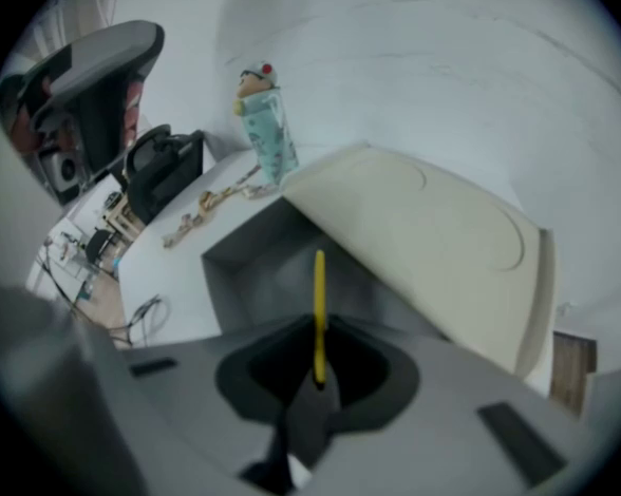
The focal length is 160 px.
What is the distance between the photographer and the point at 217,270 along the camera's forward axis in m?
0.163

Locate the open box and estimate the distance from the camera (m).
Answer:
[256, 270], 0.190 m

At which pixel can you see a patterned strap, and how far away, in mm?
[209,207], 316 mm

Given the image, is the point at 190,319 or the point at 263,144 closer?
the point at 190,319

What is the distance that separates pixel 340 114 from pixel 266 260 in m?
0.362

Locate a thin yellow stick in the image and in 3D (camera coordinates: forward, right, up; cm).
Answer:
(319, 308), at (11.1, 0.6, -4.4)

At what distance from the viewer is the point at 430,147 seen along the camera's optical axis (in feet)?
0.810

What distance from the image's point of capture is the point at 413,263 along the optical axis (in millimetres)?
91

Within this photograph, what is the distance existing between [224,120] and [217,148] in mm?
185

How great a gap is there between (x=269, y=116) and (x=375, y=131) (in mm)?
238

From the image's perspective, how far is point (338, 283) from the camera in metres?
0.159

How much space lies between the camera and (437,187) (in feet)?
0.375

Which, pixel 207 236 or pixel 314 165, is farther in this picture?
pixel 207 236

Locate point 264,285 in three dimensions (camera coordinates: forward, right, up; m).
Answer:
(0.177, -0.053, -0.043)

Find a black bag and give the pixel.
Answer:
(161,165)

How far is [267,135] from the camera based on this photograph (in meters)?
0.221

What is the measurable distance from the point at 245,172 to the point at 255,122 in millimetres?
217

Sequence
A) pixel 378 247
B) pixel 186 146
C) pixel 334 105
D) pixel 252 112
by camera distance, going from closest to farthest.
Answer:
pixel 378 247 → pixel 252 112 → pixel 334 105 → pixel 186 146

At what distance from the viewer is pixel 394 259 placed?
9.6 centimetres

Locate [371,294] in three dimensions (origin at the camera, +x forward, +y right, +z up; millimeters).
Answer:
(144, 58, -46)

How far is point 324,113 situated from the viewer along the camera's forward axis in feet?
1.017
